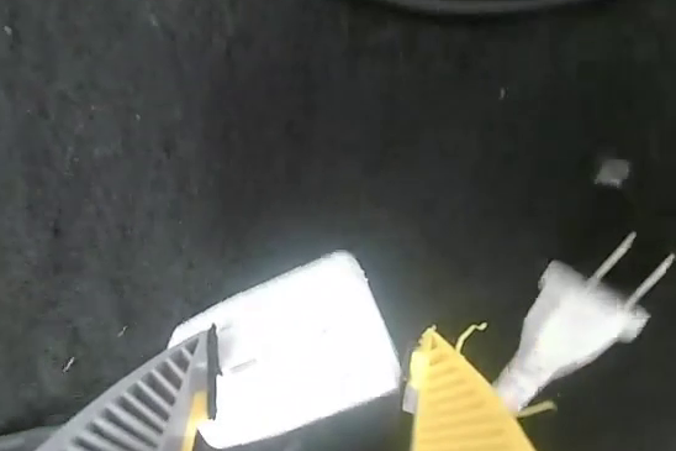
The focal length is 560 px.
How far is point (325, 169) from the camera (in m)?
0.13
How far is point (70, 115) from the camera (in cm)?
12.4
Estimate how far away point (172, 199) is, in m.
0.13
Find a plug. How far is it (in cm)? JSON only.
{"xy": [579, 315], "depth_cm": 13.8}
